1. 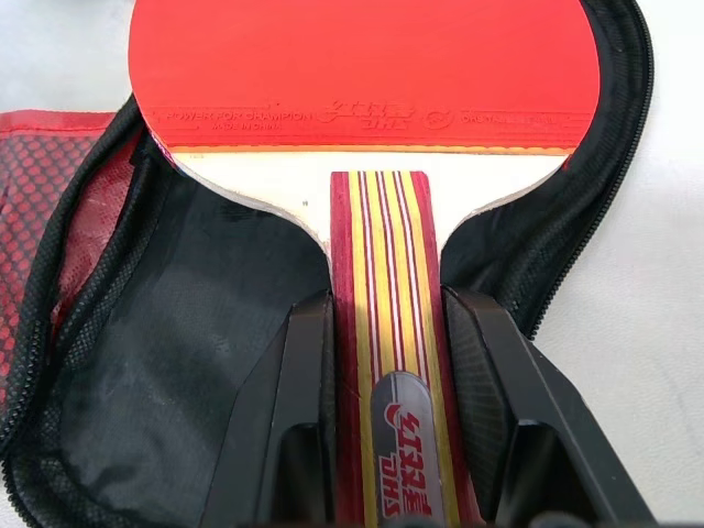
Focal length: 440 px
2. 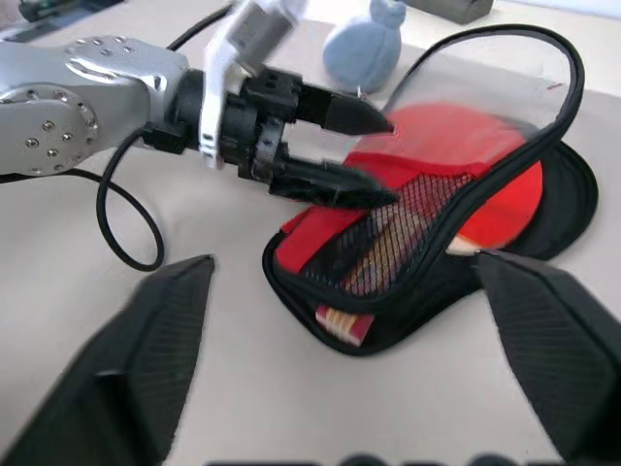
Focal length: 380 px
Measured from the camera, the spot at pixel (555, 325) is seven centimetres away.
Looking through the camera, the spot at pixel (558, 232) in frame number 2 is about twenty-eight centimetres away.
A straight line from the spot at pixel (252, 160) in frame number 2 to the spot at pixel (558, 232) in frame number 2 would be twenty-two centimetres long.
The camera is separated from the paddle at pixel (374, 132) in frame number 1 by eleven centimetres.
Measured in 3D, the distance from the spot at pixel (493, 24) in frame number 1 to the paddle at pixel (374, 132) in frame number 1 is five centimetres.
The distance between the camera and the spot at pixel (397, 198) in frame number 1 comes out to ten centimetres.
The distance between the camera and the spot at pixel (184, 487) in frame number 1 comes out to eleven centimetres.
